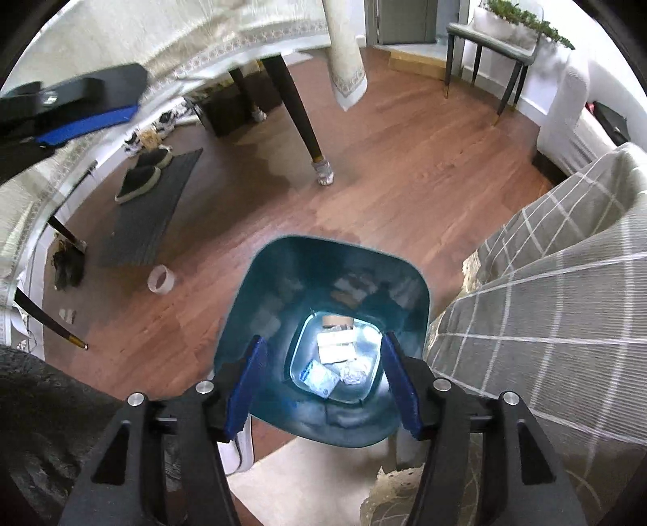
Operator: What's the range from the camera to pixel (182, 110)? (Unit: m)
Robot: 1.044
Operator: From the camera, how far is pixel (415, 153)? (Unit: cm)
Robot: 75.1
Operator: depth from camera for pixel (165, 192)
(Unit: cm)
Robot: 81.9
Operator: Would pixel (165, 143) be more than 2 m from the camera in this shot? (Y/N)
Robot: N.
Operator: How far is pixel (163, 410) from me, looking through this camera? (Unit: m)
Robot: 0.061
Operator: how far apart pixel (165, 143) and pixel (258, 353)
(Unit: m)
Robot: 1.444
